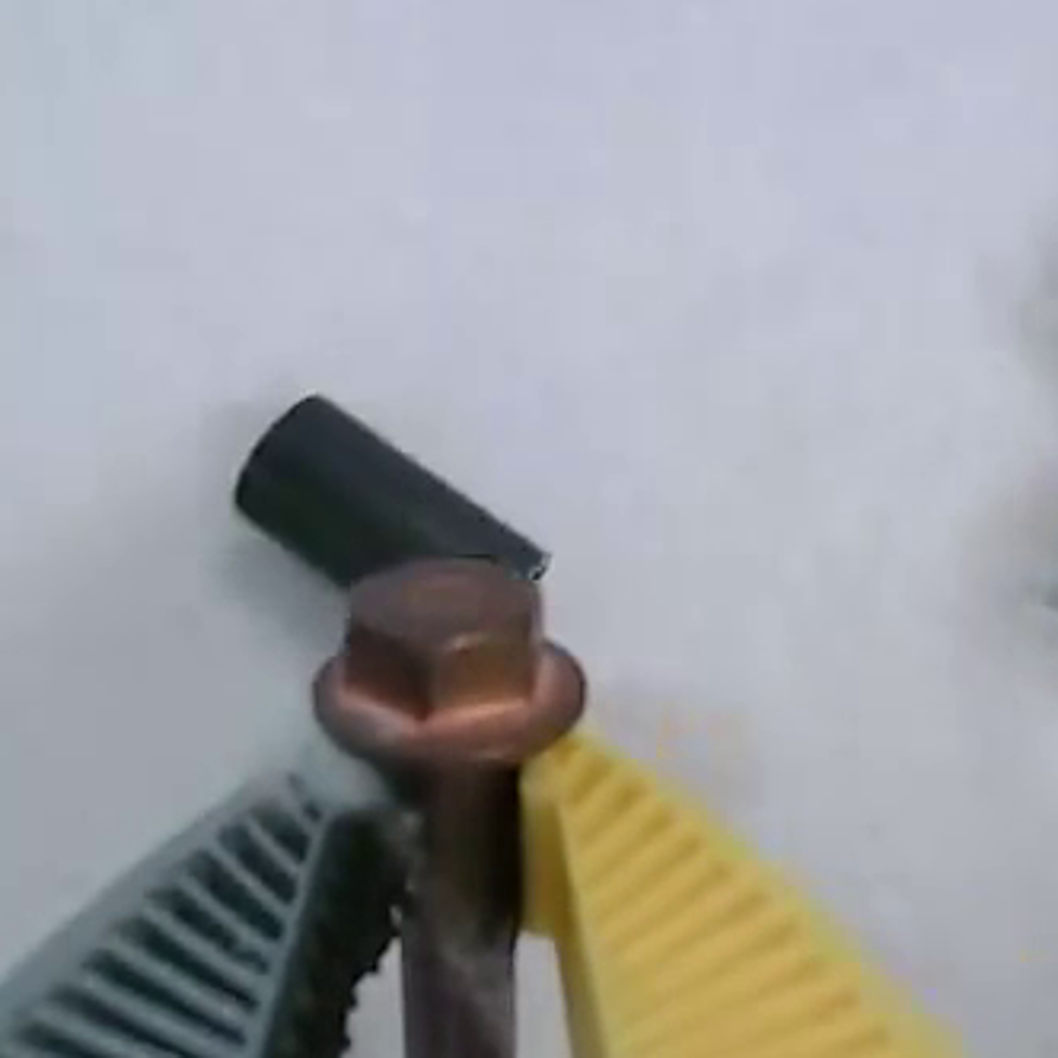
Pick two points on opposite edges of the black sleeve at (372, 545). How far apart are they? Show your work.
True size ~ 1.7 cm
Endpoints: (344, 587), (426, 469)
Size in pixels = sqrt((426 - 344)**2 + (587 - 469)**2) = 144 px
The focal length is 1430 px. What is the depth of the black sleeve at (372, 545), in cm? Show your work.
Distance from the camera = focal length * true size / size in pixels = 1430 * 1.7 / 144 = 16.9 cm
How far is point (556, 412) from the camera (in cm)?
18.8
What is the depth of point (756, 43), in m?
0.195
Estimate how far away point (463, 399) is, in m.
0.189
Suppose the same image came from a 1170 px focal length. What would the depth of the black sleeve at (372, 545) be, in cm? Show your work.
Distance from the camera = focal length * true size / size in pixels = 1170 * 1.7 / 144 = 13.8 cm
